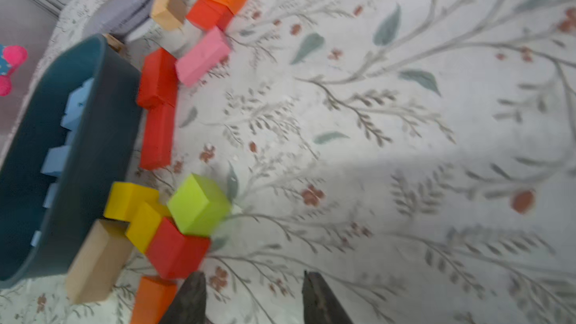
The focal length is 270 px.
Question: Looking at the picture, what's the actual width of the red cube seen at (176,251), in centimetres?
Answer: Looks like 3.9 cm.

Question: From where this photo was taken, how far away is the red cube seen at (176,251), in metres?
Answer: Maybe 0.183 m.

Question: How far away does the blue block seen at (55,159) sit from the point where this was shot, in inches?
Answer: The camera is 12.6 in from the blue block seen at (55,159).

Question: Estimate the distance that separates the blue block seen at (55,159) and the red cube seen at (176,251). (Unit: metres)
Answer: My estimate is 0.238 m.

